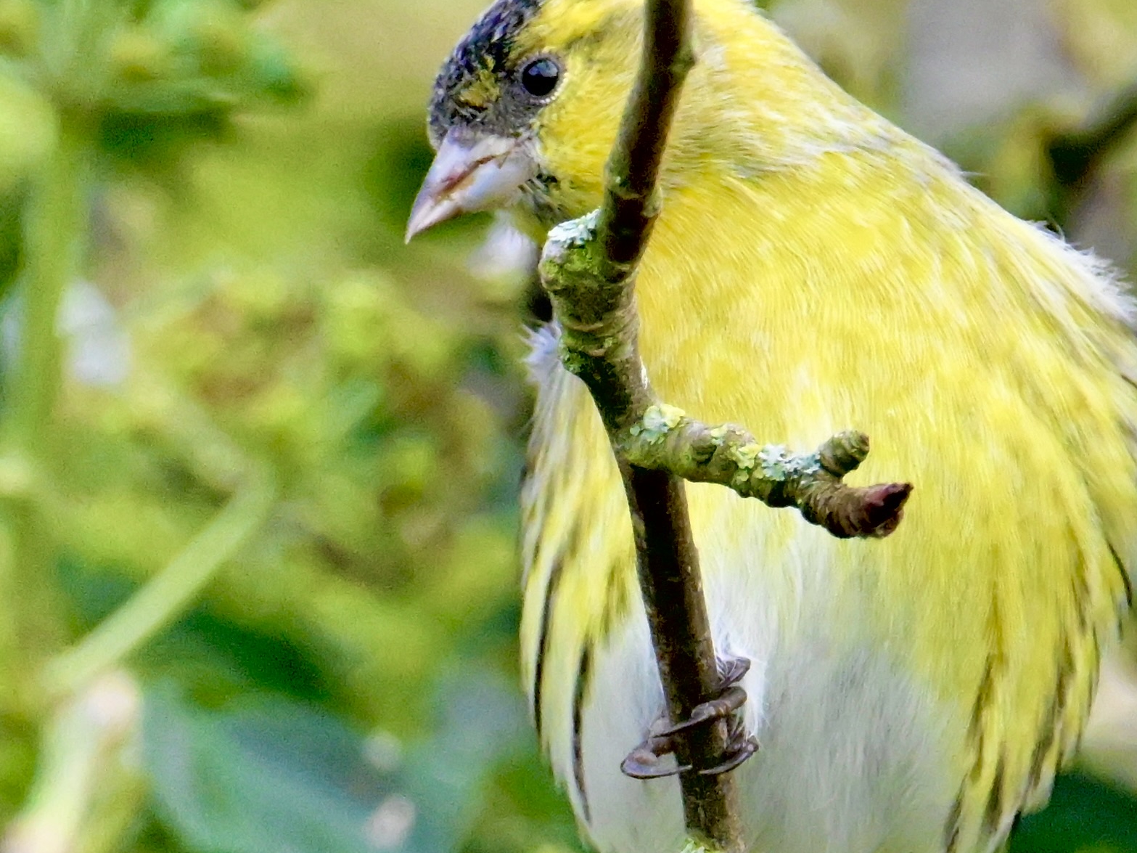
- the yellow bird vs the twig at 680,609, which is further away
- The yellow bird lies farther out.
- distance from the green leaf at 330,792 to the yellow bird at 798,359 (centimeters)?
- ~8.4 centimeters
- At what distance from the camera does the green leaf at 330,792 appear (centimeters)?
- Maybe 45.3 centimeters.
